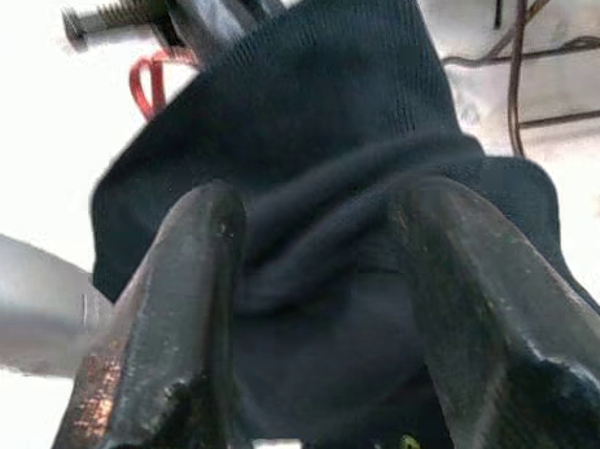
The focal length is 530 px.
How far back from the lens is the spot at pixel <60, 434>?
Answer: Approximately 63 millimeters.
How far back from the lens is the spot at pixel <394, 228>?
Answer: Approximately 99 millimeters.
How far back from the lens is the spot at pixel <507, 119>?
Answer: Approximately 1207 millimeters.
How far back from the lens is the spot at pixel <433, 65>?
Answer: Approximately 134 millimeters.
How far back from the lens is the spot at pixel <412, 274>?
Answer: Approximately 89 millimeters.
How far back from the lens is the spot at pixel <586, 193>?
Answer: Approximately 1047 millimeters.
